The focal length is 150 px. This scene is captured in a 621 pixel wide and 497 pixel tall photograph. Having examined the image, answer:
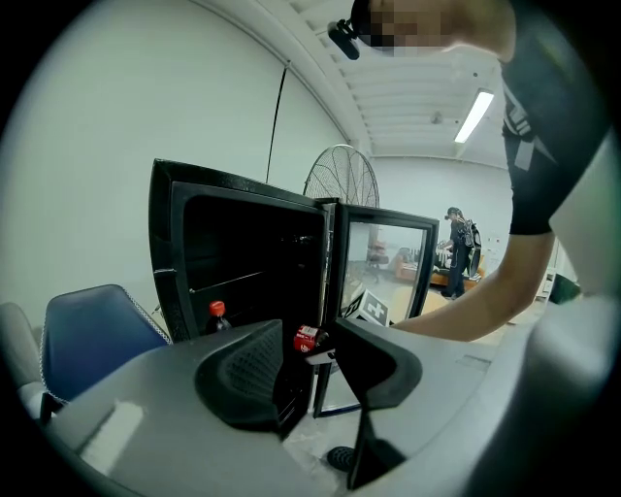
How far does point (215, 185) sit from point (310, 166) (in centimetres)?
152.1

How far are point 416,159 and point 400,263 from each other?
346.7 cm

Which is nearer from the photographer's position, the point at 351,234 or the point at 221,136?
the point at 351,234

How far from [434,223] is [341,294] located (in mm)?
385

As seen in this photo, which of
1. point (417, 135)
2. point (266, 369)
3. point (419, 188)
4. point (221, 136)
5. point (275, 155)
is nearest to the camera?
point (266, 369)

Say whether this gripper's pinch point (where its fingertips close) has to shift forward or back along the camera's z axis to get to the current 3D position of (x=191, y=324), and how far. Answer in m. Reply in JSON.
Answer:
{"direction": "forward", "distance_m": 0.023}

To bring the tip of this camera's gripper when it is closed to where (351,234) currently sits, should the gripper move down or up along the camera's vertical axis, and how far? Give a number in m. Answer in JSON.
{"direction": "up", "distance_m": 0.090}

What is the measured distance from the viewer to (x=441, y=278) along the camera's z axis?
2050 mm

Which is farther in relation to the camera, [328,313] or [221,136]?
[221,136]

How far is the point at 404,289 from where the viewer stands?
1.567 ft

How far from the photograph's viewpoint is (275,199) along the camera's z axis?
22.2cm

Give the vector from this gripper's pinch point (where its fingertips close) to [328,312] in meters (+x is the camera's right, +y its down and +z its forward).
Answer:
(0.042, 0.128, 0.284)

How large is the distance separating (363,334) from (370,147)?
3634 millimetres

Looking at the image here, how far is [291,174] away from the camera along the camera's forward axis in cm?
123.2

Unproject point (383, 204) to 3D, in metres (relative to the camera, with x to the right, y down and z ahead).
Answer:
(1.599, -0.962, 2.947)

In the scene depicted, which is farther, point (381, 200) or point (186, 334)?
point (381, 200)

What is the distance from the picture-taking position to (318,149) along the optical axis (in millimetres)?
1512

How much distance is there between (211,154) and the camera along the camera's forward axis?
641mm

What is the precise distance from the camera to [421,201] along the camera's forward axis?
258.3cm

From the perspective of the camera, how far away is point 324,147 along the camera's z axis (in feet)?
5.29

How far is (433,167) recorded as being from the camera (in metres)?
2.35

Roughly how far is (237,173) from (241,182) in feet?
2.75

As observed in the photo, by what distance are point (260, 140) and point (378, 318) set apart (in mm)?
1213

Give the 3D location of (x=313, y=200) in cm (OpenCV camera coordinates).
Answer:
(0.7, -10.7, 31.8)

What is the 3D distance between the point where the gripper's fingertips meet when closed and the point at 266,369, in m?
0.06

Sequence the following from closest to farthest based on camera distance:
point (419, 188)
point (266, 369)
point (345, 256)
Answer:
point (266, 369)
point (345, 256)
point (419, 188)

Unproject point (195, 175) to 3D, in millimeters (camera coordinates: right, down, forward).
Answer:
(-119, -75, 119)
